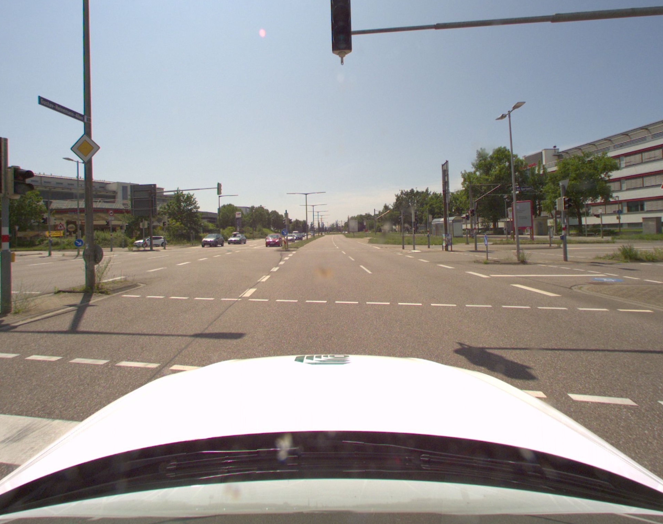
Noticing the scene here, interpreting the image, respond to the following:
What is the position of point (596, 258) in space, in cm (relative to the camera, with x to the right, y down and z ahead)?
(1255, -23, 1652)

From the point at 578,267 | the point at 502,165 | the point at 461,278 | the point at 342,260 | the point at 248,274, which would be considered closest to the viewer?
the point at 461,278

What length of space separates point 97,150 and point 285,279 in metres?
6.58

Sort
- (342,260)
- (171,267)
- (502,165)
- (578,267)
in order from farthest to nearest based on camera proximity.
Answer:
(502,165)
(342,260)
(171,267)
(578,267)

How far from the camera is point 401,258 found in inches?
771

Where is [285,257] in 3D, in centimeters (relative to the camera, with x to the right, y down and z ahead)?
(-301, -35, 2137)

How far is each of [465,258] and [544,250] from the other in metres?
7.55

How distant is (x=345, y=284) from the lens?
9998mm

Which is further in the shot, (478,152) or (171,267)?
(478,152)

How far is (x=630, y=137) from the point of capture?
1963 inches

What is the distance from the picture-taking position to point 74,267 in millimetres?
15534

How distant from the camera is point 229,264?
16.8m

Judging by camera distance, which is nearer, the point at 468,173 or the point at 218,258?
the point at 218,258

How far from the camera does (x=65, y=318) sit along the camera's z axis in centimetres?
617

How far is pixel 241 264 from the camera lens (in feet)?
55.2

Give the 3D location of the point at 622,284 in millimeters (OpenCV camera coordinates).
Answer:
(7800, 556, 9427)

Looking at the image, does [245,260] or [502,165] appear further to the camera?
[502,165]

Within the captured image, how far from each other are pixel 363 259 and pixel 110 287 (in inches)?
496

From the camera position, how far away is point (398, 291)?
8663mm

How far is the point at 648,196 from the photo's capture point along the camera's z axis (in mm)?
44872

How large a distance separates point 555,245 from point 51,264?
31937mm

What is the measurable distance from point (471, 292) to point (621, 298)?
3.05m

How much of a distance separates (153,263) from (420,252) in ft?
58.3
